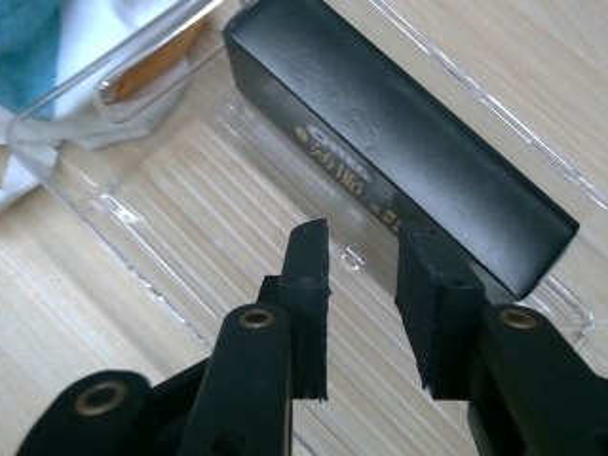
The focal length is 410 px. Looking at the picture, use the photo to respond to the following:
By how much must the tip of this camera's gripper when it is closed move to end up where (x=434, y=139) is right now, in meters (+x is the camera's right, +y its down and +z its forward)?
(0.046, -0.048, 0.078)

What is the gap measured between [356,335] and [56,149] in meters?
0.20

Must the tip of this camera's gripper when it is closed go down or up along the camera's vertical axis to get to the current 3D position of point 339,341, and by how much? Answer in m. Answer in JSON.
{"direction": "down", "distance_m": 0.055}

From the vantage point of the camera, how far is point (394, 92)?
19.4 centimetres

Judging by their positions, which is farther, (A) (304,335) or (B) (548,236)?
(B) (548,236)

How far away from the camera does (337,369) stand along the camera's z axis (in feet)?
0.72

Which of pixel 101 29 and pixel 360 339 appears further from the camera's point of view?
pixel 360 339

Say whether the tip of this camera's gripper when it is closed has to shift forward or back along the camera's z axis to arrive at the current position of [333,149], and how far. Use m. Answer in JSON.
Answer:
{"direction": "forward", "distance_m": 0.094}

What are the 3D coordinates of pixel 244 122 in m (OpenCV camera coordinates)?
(-0.035, -0.063, 0.249)

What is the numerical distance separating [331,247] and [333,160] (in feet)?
0.16

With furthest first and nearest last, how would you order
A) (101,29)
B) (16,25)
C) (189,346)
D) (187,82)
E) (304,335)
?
(187,82)
(189,346)
(101,29)
(16,25)
(304,335)

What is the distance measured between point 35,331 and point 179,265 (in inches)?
3.05

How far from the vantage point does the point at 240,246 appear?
0.23m

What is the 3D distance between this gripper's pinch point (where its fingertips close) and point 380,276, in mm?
124

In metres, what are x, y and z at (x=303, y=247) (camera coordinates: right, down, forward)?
(0.000, 0.004, 0.091)

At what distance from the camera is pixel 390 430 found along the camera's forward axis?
213 millimetres

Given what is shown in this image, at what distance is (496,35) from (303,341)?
0.926ft

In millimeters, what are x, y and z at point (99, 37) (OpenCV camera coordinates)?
(-92, -86, 190)

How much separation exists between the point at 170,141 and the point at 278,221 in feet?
0.26

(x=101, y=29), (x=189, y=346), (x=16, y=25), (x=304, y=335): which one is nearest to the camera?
(x=304, y=335)

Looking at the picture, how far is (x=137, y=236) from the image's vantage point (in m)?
0.23

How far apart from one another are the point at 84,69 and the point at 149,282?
4.23 inches

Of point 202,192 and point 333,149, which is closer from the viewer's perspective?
point 333,149

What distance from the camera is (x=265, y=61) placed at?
0.640ft

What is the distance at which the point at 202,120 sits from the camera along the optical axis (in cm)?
24.8

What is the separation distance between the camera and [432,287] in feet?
0.26

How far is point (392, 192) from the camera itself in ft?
0.63
